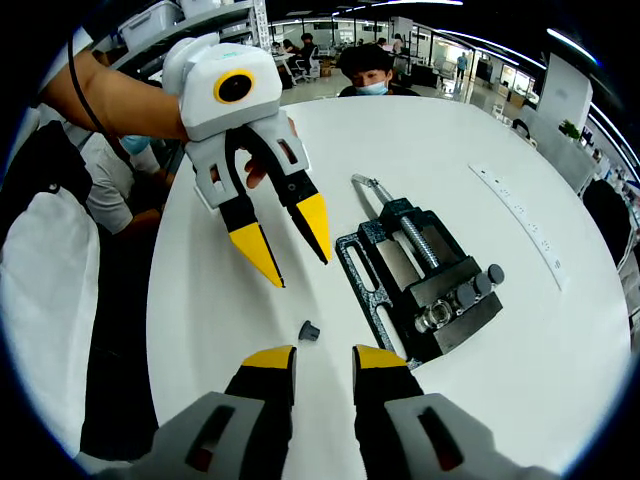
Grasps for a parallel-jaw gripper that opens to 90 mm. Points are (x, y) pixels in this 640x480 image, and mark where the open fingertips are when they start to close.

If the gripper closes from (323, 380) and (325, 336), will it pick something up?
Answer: No

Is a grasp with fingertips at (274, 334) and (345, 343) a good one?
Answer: Yes

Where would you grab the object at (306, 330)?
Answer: [[287, 343], [327, 321]]

